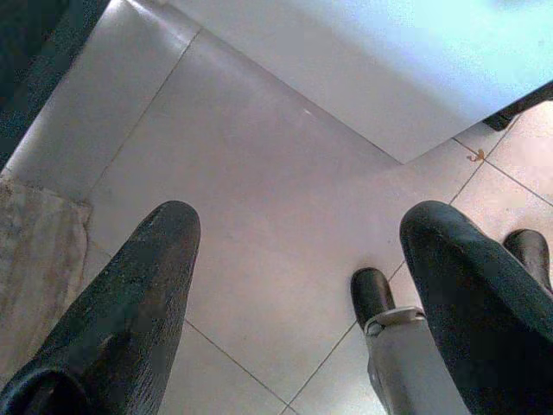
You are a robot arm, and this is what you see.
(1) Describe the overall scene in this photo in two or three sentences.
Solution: The camera looks down at a pale tiled floor between two dark gripper fingers. A smooth white or grey boxy object juts in from the top, and a worn, greyish-brown surface lies at the left edge. At the lower right, a dark rounded shape and a pale grey part can be seen beside a gripper finger.
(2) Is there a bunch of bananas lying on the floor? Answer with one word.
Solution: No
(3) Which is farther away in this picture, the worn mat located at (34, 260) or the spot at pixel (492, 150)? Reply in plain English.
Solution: The worn mat located at (34, 260) is the farther one.
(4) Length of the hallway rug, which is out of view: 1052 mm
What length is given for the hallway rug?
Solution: 1052 mm
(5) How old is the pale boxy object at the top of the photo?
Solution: The photo doesn't show how old it is.
